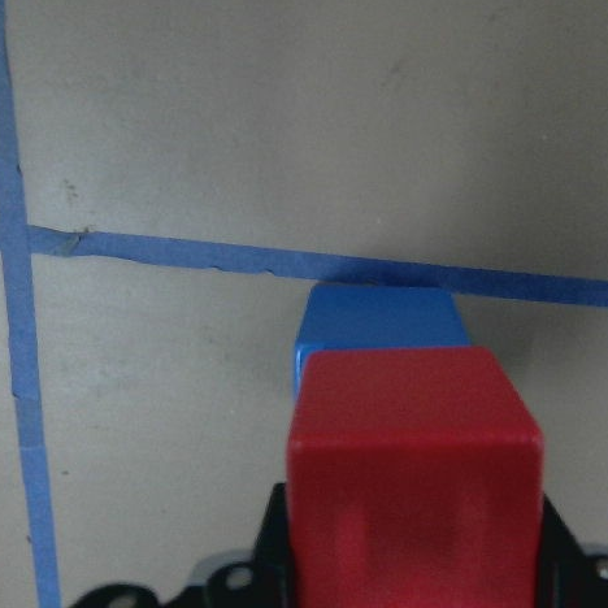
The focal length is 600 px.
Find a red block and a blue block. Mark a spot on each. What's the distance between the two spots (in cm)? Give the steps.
Red block: pixel (416, 442), depth ≈ 12.1 cm
Blue block: pixel (347, 316), depth ≈ 18.2 cm
Difference in the image plane ≈ 2.8 cm
Depth difference = 18.2 - 12.1 = 6.1 cm
Distance = sqrt(difference in the image plane^2 + depth difference^2) = sqrt(2.8^2 + 6.1^2) = 6.7 cm
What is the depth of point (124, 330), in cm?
21.6
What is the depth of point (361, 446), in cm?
12.1
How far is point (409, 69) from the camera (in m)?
0.184
